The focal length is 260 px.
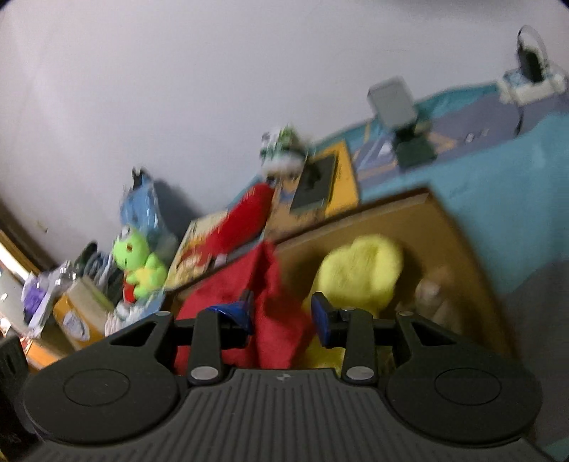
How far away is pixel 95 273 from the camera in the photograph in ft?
2.279

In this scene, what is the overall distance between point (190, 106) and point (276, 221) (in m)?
0.350

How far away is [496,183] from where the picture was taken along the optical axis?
0.258 metres

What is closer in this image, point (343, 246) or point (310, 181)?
point (343, 246)

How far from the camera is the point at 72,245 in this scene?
43.18 inches

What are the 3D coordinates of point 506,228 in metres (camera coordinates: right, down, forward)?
(0.245, -0.004, 0.219)

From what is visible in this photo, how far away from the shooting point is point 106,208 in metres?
0.844

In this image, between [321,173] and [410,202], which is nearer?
[410,202]

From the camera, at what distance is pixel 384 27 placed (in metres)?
0.364

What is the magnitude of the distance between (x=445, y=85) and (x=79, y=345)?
1.173 metres

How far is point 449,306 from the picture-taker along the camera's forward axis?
16.8cm

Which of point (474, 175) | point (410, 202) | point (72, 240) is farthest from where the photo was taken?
point (72, 240)

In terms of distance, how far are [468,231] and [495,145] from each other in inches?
7.03

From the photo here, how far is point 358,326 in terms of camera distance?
8.1 cm

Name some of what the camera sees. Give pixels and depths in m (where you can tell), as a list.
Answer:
- red cloth (270,302)
- yellow plush (359,274): 0.226 m
- box (462,249): 0.143 m

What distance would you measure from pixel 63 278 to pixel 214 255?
0.530 m

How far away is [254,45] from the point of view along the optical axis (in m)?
0.435

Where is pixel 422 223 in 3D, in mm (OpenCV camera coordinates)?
(121, -8, 213)
